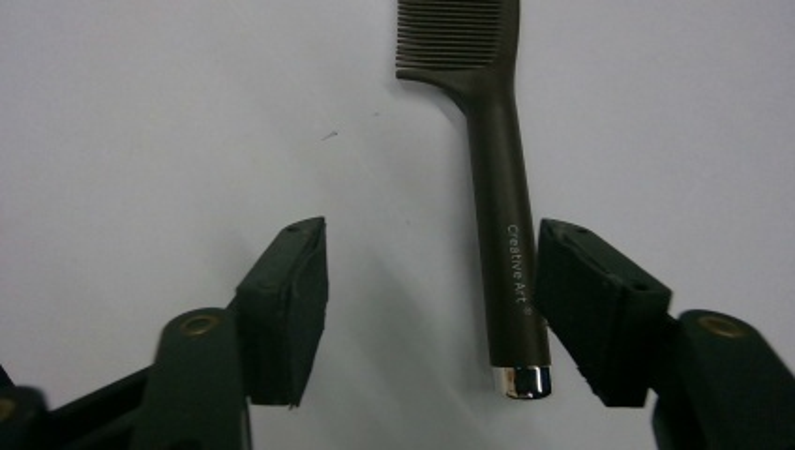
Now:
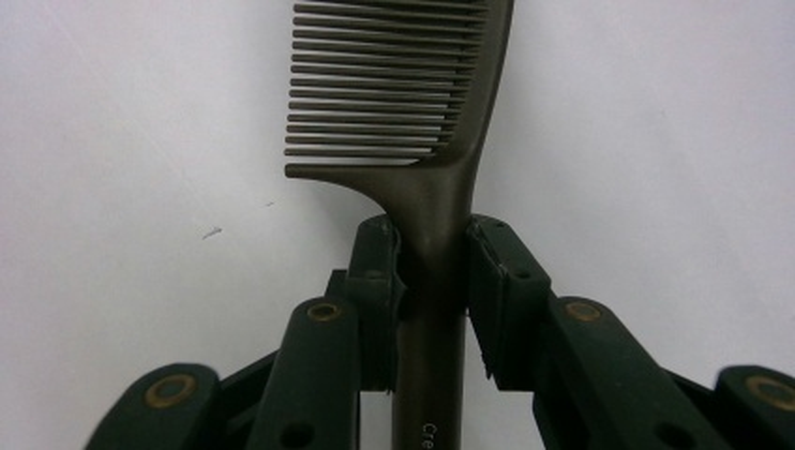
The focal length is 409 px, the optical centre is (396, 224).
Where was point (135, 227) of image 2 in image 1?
[266, 130]
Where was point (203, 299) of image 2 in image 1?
[321, 189]
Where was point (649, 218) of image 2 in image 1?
[667, 132]
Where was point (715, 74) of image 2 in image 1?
[687, 35]
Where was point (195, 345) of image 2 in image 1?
hidden
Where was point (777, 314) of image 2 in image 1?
[783, 209]
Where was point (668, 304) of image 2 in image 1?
[698, 200]
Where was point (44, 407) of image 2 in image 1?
[172, 289]
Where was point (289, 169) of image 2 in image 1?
[399, 74]
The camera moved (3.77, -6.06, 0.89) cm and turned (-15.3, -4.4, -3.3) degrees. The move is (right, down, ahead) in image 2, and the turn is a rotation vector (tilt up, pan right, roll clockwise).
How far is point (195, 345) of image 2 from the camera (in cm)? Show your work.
Same point in image 1: hidden, so can't triangulate
Estimated depth ≈ 12.5 cm
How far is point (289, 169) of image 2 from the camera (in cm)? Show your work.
Same point in image 1: (399, 74)
Lens distortion: small
With the camera's turn undone = (399, 74) rotated by (15.3, 4.4, 3.3) degrees = (447, -67)
Disparity in y = -67 − 169 = -236 px
Pixels from centre = -67 − 224 = -291 px
Depth = (focal length × move down − pixels from centre × move ahead) / disparity = (409 × (-6.06) − (-291) × 0.89) / (-236) = (-2478.54 − (-258.99)) / (-236) = -2219.55 / (-236) = 9.4 cm
